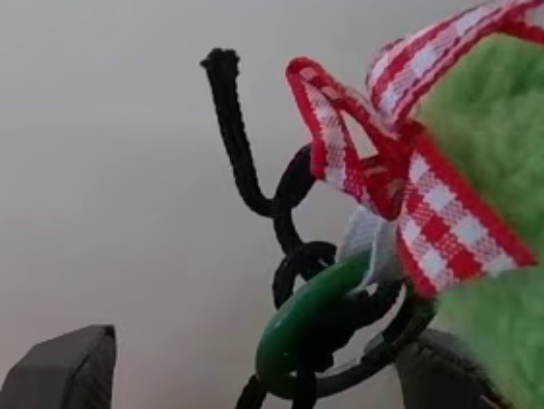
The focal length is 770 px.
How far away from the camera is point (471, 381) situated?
80 millimetres

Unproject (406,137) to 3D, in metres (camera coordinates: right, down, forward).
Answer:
(0.010, -0.005, 0.062)

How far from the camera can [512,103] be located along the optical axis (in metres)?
0.06

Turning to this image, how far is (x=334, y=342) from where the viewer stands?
84mm

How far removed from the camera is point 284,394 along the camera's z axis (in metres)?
0.09

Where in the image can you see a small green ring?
(301, 328)

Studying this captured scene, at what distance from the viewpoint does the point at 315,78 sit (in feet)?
0.23

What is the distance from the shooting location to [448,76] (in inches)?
2.56

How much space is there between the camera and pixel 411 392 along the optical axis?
0.09 m

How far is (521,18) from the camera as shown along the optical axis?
5.9 cm

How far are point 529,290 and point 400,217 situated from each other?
1.1cm

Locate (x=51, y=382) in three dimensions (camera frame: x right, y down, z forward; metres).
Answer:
(-0.023, 0.019, 0.077)
